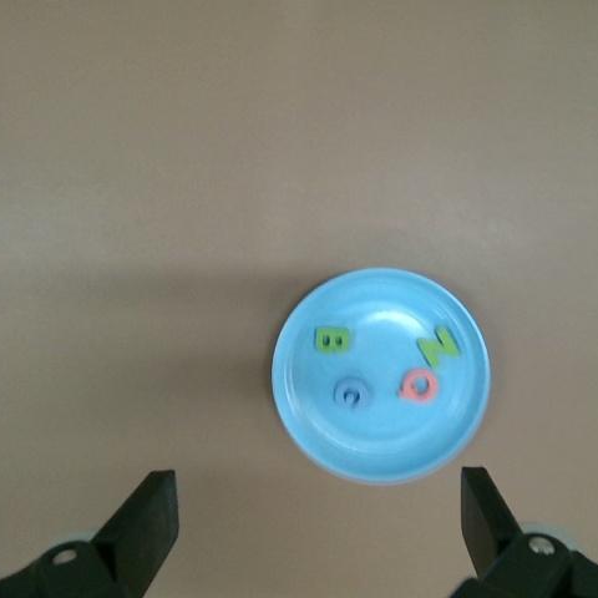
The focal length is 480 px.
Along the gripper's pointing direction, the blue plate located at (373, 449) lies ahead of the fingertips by 0.283 metres.
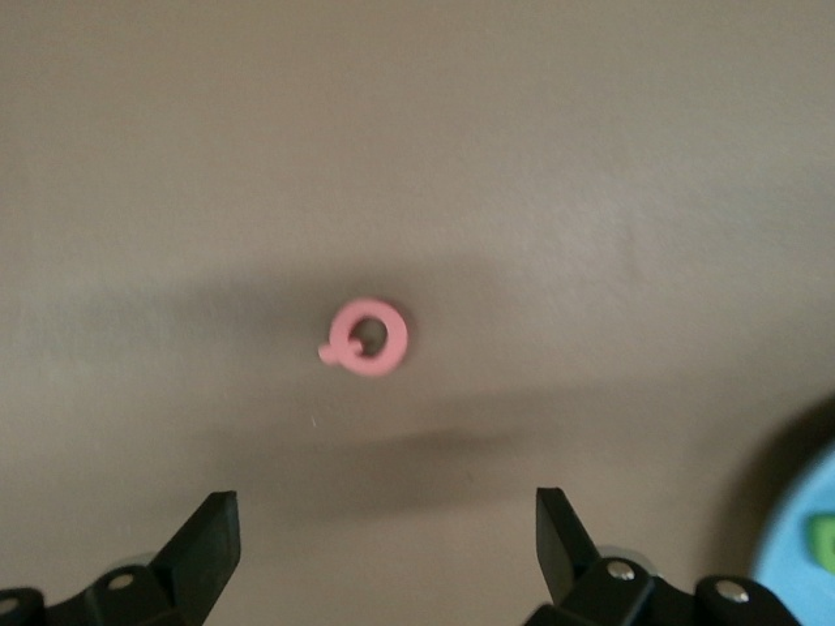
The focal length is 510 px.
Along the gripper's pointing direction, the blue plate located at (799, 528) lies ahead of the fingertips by 0.042 metres.
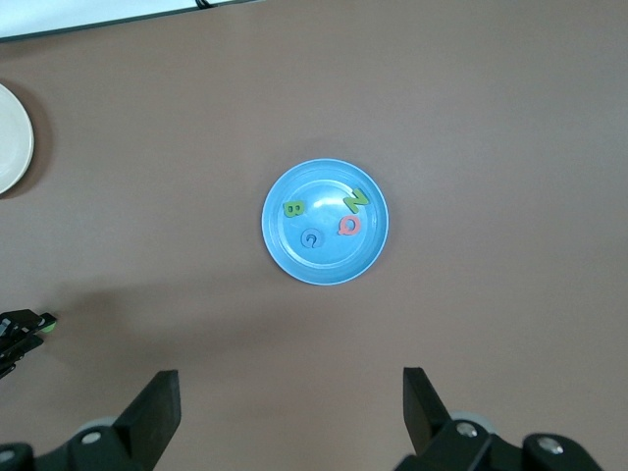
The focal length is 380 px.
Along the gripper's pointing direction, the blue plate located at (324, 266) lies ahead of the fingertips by 0.447 metres.
